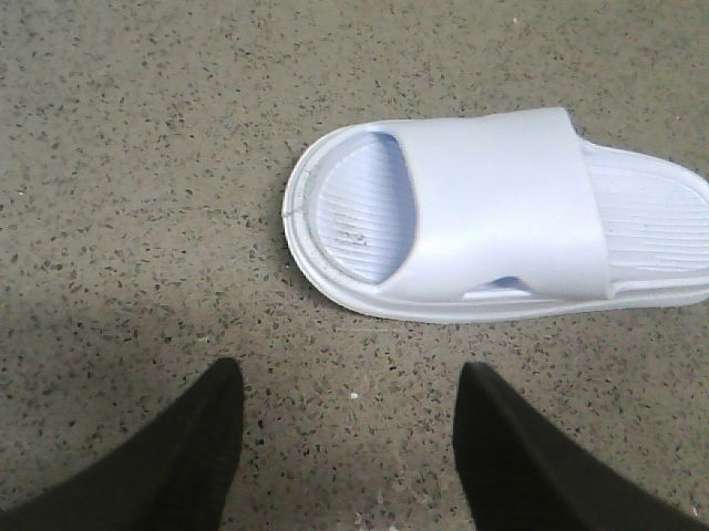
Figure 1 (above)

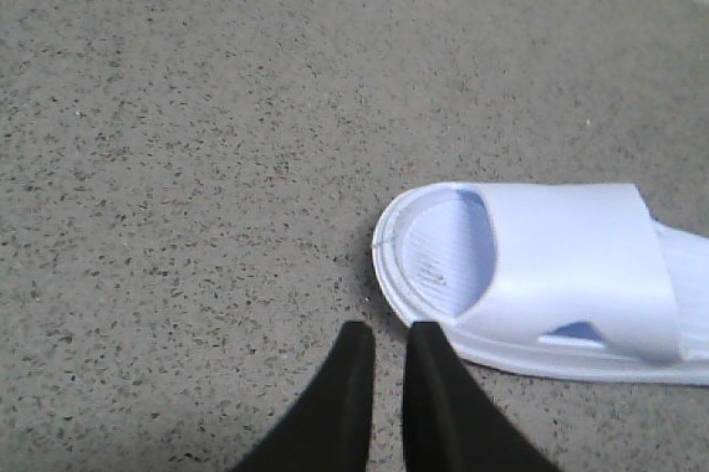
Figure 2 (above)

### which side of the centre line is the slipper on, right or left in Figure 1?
right

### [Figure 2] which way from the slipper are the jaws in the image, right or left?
left

